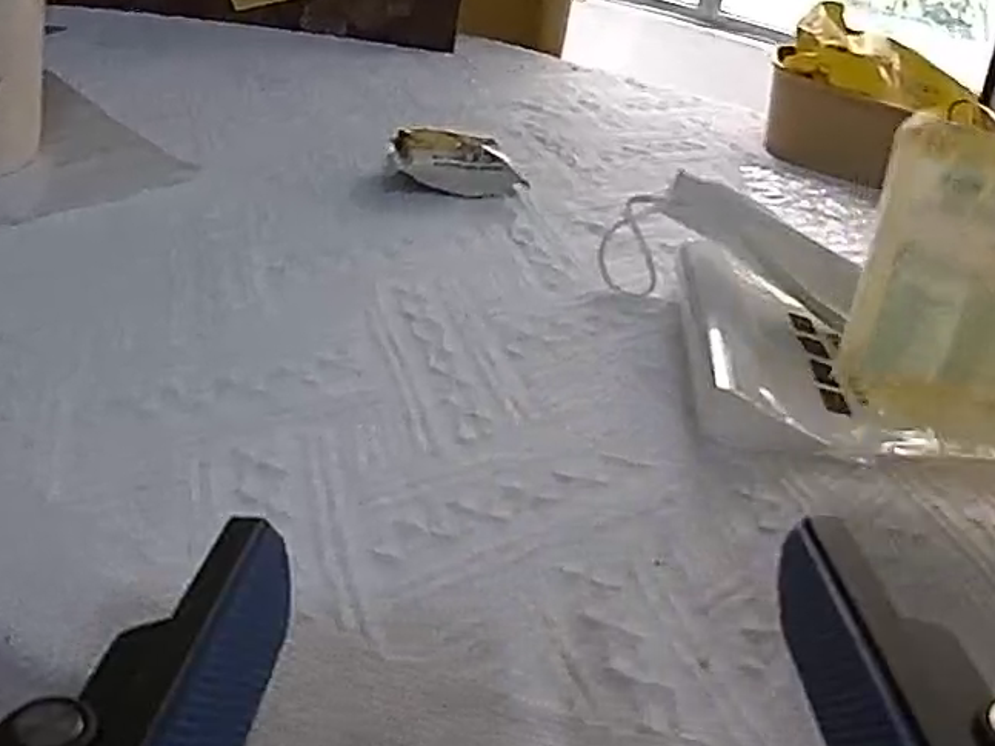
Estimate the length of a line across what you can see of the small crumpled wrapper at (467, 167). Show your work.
Physical size ≈ 6.3 cm
Opposite edges: (387, 151), (521, 178)
Size in pixels = sqrt((521 - 387)^2 + (178 - 151)^2) = 137 px
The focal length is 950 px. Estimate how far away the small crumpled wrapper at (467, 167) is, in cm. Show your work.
Distance from the camera = focal length * physical size / size in pixels = 950 * 6.3 / 137 = 43.7 cm
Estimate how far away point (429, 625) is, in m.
0.210
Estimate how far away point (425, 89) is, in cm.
56.6
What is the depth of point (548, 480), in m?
0.265
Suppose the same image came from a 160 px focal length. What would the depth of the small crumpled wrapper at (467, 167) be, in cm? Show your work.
Distance from the camera = focal length * physical size / size in pixels = 160 * 6.3 / 137 = 7.4 cm
